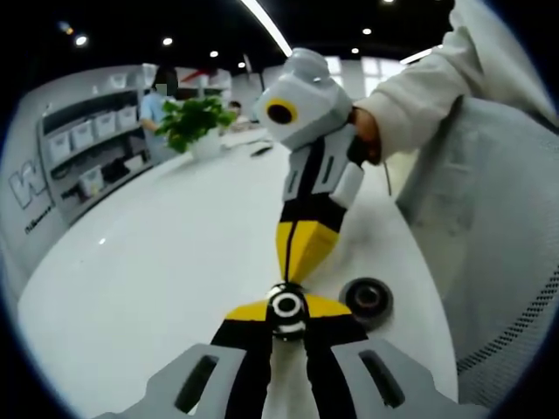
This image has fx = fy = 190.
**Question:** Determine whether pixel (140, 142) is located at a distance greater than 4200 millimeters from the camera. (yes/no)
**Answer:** no

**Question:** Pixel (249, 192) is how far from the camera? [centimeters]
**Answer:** It's 34.7 centimeters away.

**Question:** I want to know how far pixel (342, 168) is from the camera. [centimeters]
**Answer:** Depth: 12.6 centimeters.

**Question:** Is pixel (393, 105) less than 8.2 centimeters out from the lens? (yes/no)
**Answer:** no

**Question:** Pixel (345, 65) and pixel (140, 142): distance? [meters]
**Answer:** ~4.914 meters

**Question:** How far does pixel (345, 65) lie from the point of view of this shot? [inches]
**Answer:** 138.2 inches.

